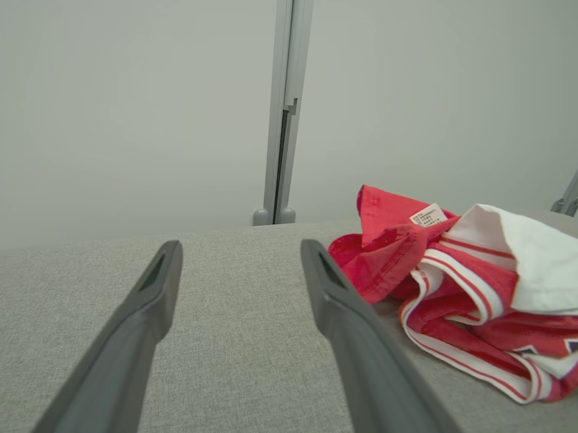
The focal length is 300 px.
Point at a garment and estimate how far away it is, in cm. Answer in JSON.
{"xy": [480, 287], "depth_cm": 19.5}
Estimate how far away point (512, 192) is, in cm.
90.8
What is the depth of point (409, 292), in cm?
24.0
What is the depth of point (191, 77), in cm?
58.9
